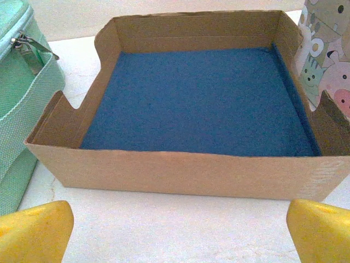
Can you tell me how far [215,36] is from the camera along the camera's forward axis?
278 mm

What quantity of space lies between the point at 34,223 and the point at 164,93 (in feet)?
0.620

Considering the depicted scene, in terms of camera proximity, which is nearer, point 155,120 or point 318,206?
point 318,206

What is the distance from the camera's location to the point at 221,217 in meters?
0.153

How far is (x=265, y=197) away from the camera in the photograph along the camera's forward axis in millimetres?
151

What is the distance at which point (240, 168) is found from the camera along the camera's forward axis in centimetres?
12.3

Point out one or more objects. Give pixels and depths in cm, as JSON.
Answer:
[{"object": "cardboard tray", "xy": [180, 173], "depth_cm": 13.4}]

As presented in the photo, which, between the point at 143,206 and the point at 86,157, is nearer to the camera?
the point at 86,157

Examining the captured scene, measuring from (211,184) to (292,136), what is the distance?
0.096 m

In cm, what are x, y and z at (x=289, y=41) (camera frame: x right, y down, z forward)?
(12.7, -10.0, 23.7)

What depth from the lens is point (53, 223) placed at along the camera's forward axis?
0.270 ft

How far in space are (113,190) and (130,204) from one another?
0.062 ft

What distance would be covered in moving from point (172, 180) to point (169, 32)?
0.213 metres

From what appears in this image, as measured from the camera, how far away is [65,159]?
0.455ft

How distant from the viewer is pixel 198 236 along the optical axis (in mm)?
146

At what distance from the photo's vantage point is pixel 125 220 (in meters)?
0.158

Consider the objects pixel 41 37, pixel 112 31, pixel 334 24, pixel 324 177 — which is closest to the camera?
pixel 324 177

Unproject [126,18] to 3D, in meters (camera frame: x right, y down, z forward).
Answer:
(-0.062, -0.141, 0.268)
